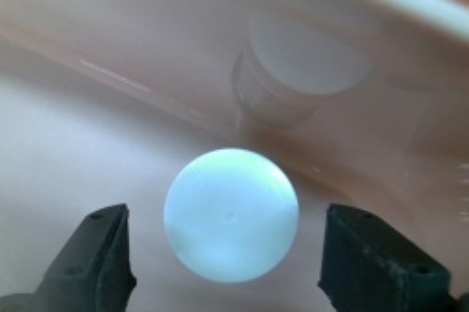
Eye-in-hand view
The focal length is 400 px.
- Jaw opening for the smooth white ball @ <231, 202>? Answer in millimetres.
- About 40 mm
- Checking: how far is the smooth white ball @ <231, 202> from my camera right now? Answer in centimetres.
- About 12.1 cm
